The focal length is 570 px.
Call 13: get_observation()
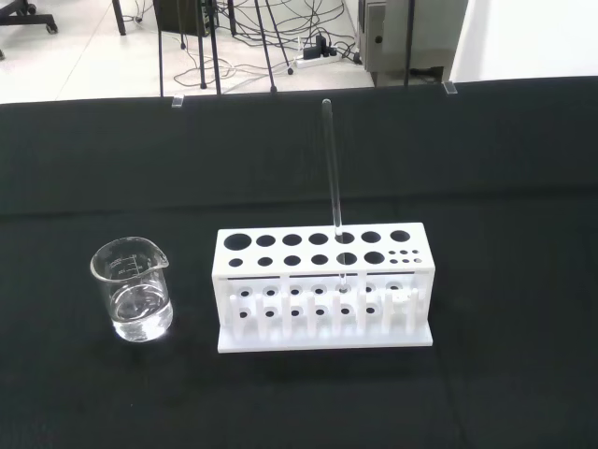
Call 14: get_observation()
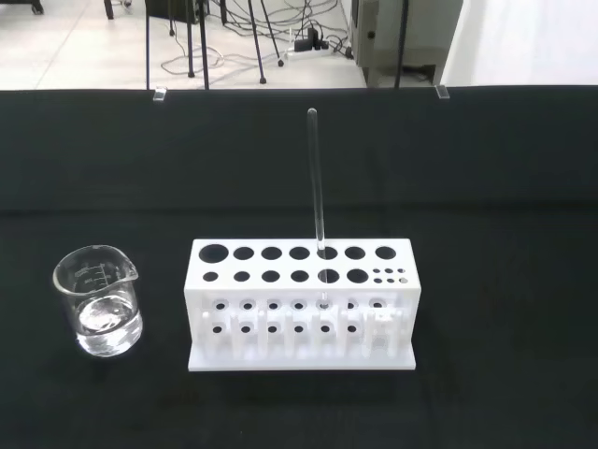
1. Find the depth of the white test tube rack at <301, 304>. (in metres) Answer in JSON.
{"estimate_m": 0.58}
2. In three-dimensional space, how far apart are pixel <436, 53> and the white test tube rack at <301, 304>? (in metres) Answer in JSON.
{"estimate_m": 2.13}
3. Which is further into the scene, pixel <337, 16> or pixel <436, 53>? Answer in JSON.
{"estimate": "pixel <337, 16>"}
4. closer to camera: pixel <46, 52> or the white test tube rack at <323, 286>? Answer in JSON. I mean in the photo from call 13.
{"estimate": "white test tube rack at <323, 286>"}
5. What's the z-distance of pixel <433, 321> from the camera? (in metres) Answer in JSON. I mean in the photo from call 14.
{"estimate_m": 0.63}
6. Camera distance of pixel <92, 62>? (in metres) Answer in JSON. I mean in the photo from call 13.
{"estimate_m": 2.93}
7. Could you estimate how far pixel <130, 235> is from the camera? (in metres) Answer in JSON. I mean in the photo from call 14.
{"estimate_m": 0.73}
